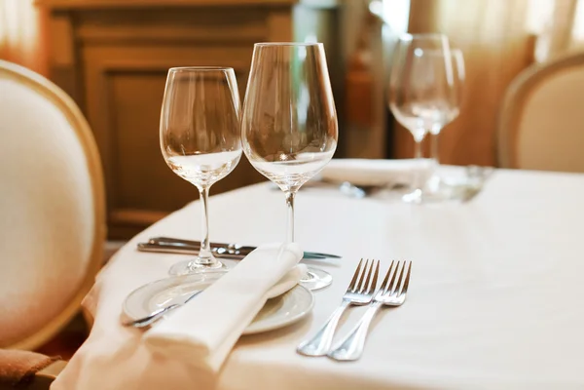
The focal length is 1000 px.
Q1. Which is the closer of the two, the white folded napkin at [227, 308] or the knife at [222, 247]?
A1. The white folded napkin

Q2. Let me check the distance from the silver fork at [380, 299] to the white plate at [201, 281].
A2. 0.166 m

Q3. Taking depth into account, what's the distance between the spot at [87, 216] and the white folded napkin at [227, 308]?
A3. 0.640 m

Q4. Please report the distance between the lens and the silver fork at [380, 299].
A4. 0.913 m

Q5. Which one is closer to the lens, the spot at [42, 180] or the white plate, in this image?
A5. The white plate

Q6. How far are the spot at [43, 141] and the knife at [222, 247] from each other?
A6. 0.393 m

Q7. Give the depth of the spot at [528, 313] relative to the camera.
A7. 0.897 m

